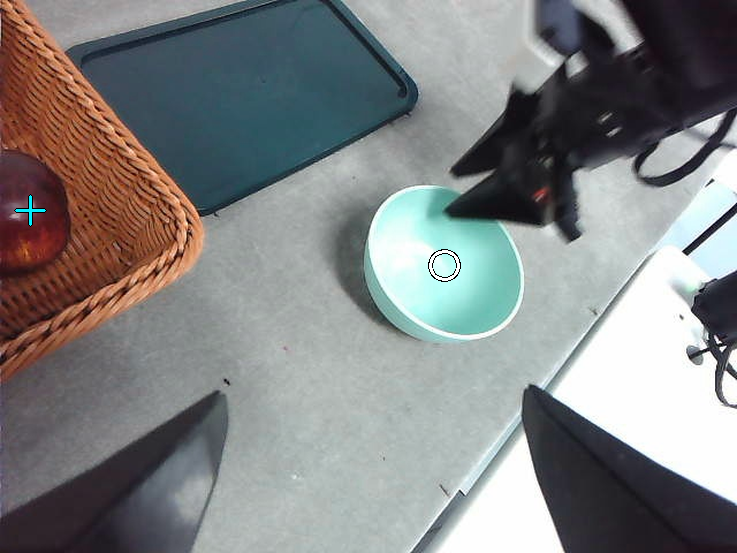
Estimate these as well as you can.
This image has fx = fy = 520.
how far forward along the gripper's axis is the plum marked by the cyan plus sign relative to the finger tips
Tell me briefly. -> That'd be 160 mm.
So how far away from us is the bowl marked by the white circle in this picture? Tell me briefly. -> I'd say 430 mm.
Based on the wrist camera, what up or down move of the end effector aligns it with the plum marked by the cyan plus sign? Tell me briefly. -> About 9 mm up.
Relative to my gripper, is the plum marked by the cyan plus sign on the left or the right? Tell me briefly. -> Left, that's it.
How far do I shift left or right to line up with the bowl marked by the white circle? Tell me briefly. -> 54 mm right.
